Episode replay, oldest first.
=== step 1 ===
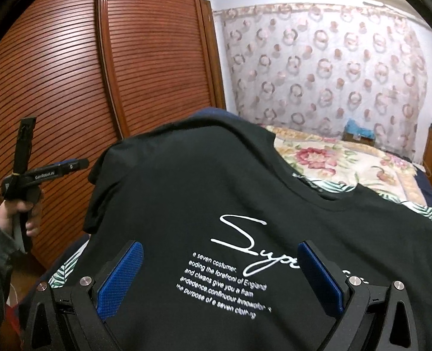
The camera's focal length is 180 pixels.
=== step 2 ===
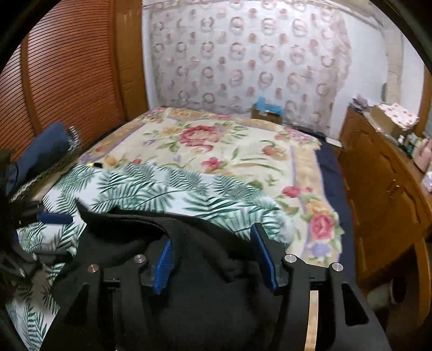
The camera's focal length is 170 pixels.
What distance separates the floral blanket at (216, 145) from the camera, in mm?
889 mm
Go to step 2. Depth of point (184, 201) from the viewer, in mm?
254 mm
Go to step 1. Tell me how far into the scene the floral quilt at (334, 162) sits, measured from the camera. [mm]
858 mm
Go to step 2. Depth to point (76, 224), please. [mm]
172 mm
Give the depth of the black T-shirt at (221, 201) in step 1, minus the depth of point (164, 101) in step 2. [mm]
-1722 mm
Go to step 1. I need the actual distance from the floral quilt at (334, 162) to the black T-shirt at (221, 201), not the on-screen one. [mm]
892 mm
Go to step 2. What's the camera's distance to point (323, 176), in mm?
726 mm
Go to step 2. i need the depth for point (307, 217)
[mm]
555 mm
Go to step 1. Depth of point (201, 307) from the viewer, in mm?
158 mm
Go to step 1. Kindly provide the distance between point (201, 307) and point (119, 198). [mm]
183 mm
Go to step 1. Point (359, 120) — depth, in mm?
1344 mm
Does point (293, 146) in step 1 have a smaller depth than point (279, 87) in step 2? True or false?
true
